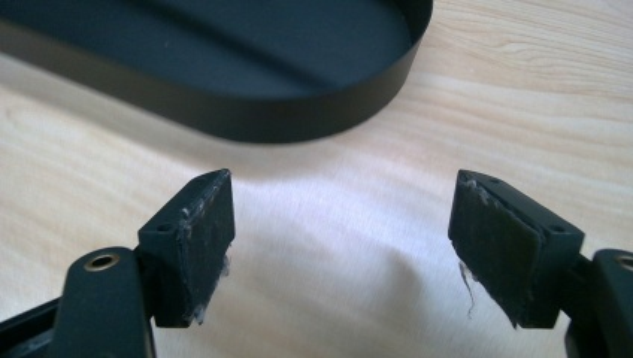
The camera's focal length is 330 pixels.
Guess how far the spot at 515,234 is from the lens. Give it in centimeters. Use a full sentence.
The depth of the spot at 515,234 is 7.0 cm.
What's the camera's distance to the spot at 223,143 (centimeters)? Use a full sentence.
From where the picture was taken, the spot at 223,143 is about 13.9 cm away.
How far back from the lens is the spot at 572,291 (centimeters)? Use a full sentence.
The spot at 572,291 sits 6.3 cm from the camera.
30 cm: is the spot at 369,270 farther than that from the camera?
no
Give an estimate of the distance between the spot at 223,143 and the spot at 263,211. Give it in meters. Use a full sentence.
The estimated distance from the spot at 263,211 to the spot at 223,143 is 0.037 m.
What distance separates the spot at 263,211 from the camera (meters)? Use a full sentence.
The range from the camera to the spot at 263,211 is 0.125 m.
